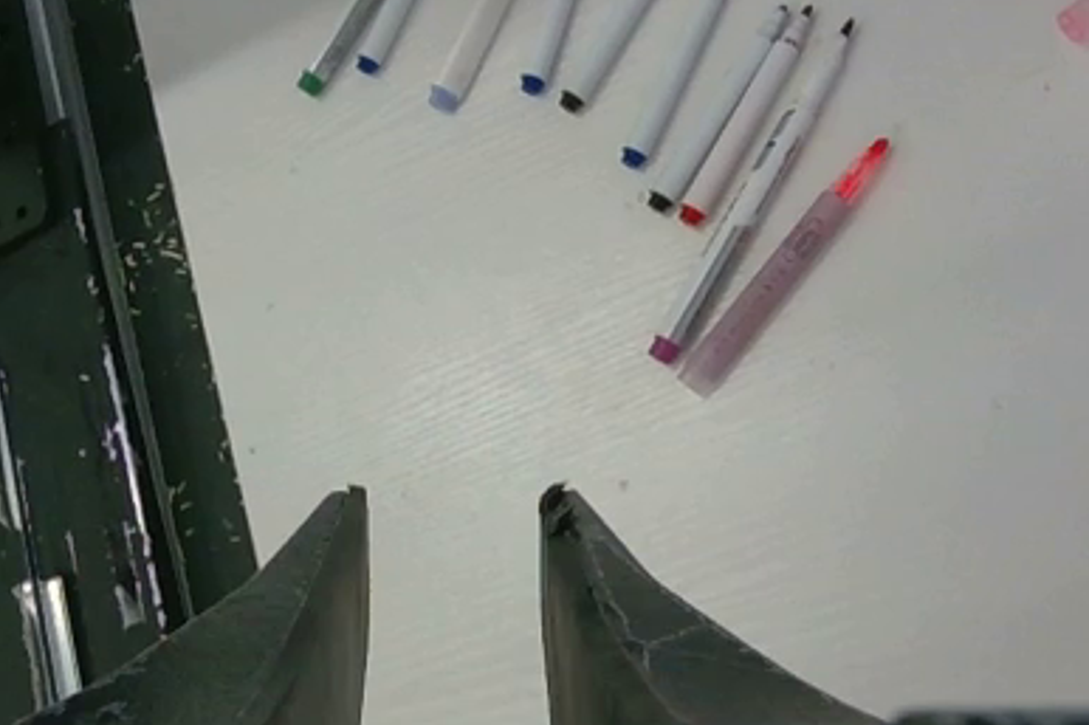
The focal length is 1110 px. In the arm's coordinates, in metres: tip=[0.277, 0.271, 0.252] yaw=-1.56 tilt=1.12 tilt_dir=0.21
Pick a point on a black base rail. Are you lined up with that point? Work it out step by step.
Black base rail: pixel (49, 266)
Going straight down, the gripper lands at: (723, 557)
Gap right in the picture ≈ -0.296 m
Gap up in the picture ≈ 0.133 m
Picture right, in the arm's axes = (cos(yaw), sin(yaw)) = (cos(-1.56), sin(-1.56)) = (0.011, -1.000)
Picture up, in the arm's axes = (-sin(yaw), cos(yaw)) = (1.000, 0.011)
Move = gap right · picture right + gap up · picture up = -0.296 · (0.011, -1.000) + 0.133 · (1.000, 0.011) = (0.130, 0.297) m
Target = tip + move = (0.277, 0.271) + (0.130, 0.297) = (0.407, 0.568) m
Length of the move = √(0.130² + 0.297²) = 0.324 m
Lined up (within 0.02 m)? 0.324 ≥ 0.02, so no
